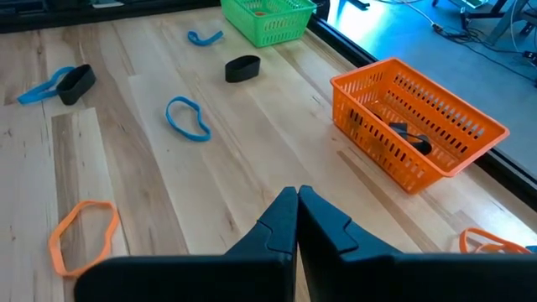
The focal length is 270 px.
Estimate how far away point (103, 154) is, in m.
0.275
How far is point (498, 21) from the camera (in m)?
2.565
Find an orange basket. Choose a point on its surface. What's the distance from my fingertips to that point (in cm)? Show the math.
Where the fingertips would meet: pixel (300, 197), depth ≈ 10.9 cm
Orange basket: pixel (419, 122), depth ≈ 33.3 cm
Forward = object depth - fingertip depth = 33.3 - 10.9 = 22.4 cm
Right of the fingertips ≈ 16.9 cm
Down from the fingertips ≈ -5.4 cm
Distance = √(forward² + right² + down²) = √(22.4² + 16.9² + (-5.4)²) = 28.6 cm
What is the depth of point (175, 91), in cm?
34.9
